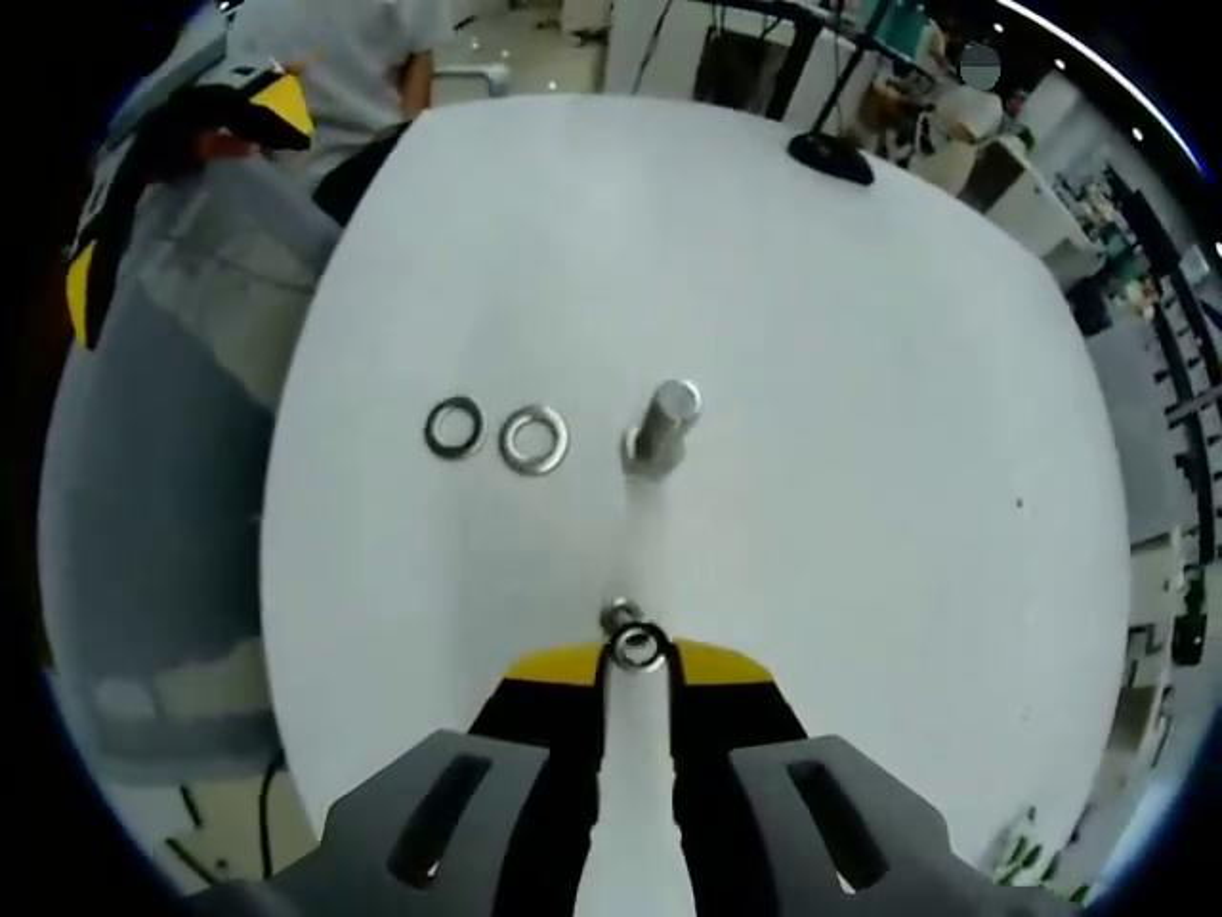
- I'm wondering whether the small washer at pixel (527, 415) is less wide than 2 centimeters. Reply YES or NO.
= NO
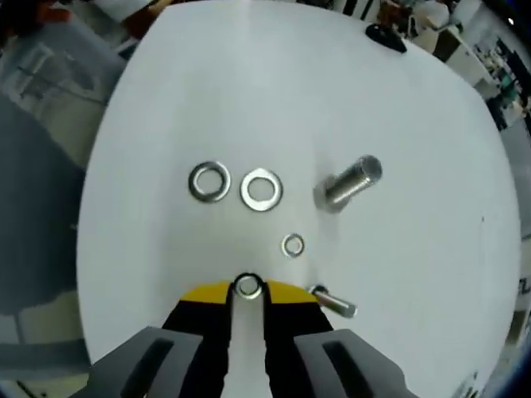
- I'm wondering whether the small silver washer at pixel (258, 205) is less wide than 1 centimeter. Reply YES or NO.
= NO
